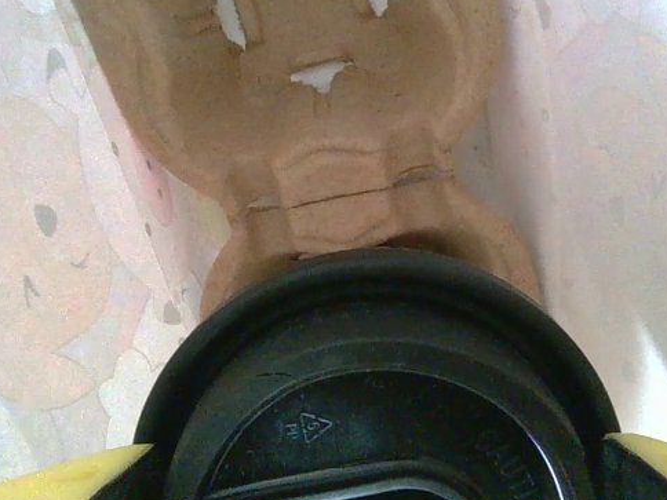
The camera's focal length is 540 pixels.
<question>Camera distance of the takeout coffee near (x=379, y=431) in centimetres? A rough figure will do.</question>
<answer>8 cm</answer>
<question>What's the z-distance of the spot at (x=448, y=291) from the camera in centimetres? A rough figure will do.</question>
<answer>9 cm</answer>
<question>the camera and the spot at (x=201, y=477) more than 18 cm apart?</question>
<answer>No</answer>
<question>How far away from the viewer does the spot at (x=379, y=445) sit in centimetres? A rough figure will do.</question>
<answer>8 cm</answer>
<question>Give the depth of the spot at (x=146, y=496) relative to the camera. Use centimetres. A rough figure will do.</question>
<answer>9 cm</answer>
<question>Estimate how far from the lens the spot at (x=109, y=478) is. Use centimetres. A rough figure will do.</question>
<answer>8 cm</answer>
